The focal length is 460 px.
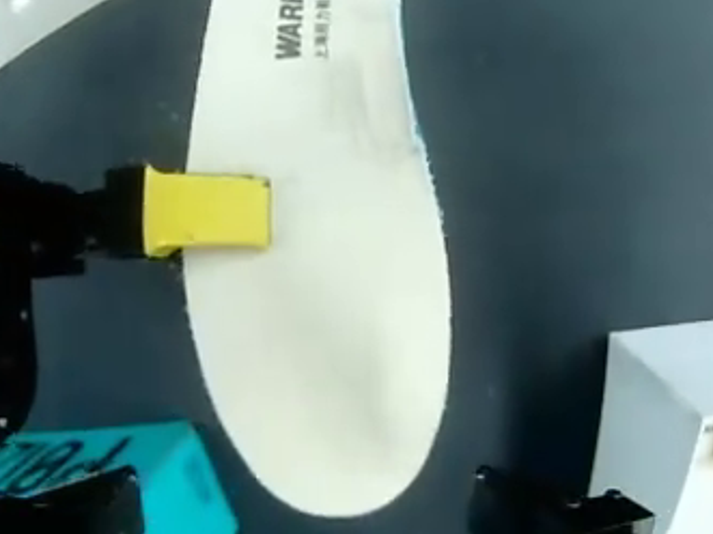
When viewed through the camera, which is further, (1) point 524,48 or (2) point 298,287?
(1) point 524,48

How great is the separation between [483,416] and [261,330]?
0.860ft

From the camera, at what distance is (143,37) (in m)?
0.313

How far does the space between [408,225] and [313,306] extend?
0.039 m

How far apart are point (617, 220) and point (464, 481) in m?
0.249

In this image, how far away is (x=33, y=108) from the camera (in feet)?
1.090

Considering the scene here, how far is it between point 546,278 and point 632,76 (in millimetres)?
178

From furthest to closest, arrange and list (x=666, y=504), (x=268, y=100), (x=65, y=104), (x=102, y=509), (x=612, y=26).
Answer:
(x=65, y=104), (x=612, y=26), (x=666, y=504), (x=268, y=100), (x=102, y=509)

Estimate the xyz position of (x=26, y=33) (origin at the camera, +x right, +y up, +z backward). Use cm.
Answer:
(-102.5, 81.0, -105.0)

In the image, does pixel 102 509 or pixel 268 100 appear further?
pixel 268 100

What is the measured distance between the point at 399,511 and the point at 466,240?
0.246m

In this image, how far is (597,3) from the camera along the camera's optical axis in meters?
0.275

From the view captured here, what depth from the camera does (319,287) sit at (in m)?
0.142

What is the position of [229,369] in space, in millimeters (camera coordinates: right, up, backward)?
(-41, -33, -143)

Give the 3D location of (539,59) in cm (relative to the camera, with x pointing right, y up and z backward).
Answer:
(13.6, 15.4, -29.1)

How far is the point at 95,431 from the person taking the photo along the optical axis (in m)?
0.378

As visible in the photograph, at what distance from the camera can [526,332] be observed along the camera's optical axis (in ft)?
1.081

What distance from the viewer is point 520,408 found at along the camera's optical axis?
0.341 meters

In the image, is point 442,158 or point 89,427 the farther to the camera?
point 89,427

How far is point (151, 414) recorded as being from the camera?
37.6cm

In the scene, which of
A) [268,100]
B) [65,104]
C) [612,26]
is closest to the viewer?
[268,100]

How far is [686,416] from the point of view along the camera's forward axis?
20.1 cm

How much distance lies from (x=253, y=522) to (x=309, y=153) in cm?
38.8
